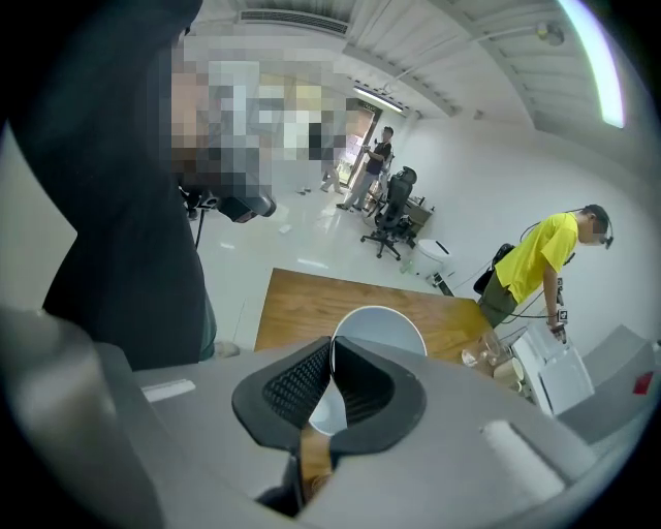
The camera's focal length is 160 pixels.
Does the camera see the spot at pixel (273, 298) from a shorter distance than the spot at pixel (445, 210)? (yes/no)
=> yes
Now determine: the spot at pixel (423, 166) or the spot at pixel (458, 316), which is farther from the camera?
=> The spot at pixel (423, 166) is the farther one.
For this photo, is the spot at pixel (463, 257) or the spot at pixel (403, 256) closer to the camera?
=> The spot at pixel (463, 257), I think.
